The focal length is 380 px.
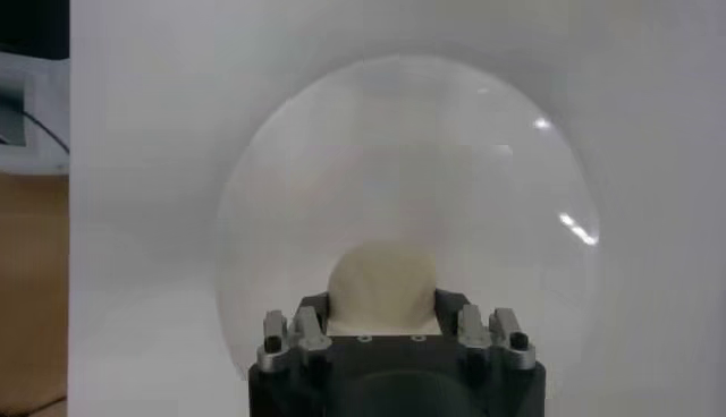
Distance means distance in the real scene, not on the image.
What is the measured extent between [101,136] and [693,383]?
59.5cm

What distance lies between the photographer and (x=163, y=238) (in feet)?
0.920

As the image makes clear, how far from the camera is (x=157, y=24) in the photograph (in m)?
0.274

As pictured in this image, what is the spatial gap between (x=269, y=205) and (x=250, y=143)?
0.051 metres

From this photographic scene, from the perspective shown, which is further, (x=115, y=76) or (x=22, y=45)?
(x=22, y=45)

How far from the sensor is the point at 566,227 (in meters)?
0.330

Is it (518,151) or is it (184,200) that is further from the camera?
(518,151)

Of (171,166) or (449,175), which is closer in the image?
(171,166)

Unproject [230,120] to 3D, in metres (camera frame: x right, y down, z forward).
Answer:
(-0.104, -0.073, 0.286)

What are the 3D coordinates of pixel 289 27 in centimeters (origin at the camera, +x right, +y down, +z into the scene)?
(-6.0, -14.7, 29.2)

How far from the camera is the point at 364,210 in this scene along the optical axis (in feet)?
1.004

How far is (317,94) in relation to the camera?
0.268 metres

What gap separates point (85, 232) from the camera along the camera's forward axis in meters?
0.270

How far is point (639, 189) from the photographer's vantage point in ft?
1.182

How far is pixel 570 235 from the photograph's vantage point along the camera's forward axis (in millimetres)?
332

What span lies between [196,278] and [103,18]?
0.657 feet

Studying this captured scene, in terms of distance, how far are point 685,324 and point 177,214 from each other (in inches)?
19.51

